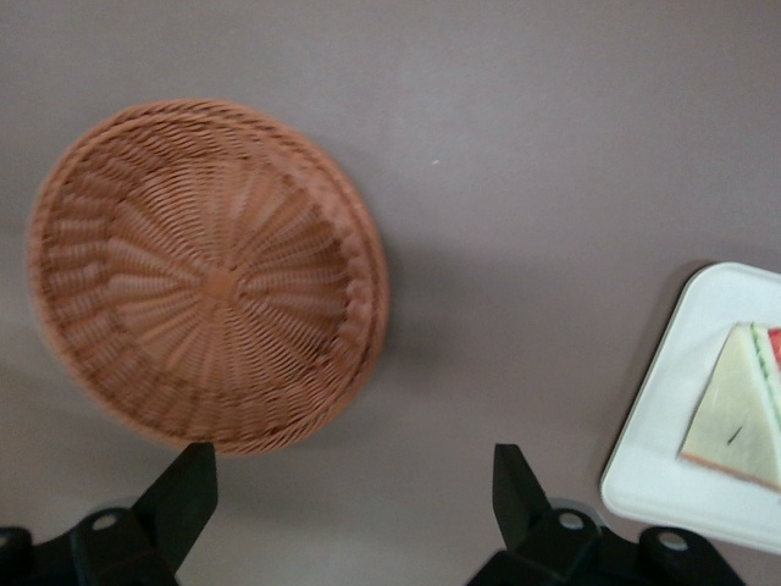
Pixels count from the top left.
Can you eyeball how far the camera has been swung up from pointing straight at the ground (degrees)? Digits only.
14

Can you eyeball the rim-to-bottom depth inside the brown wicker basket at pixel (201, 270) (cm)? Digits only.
4.1

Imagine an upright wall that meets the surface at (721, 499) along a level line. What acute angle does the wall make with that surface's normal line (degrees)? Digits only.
1

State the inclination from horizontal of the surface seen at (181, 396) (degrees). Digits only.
56

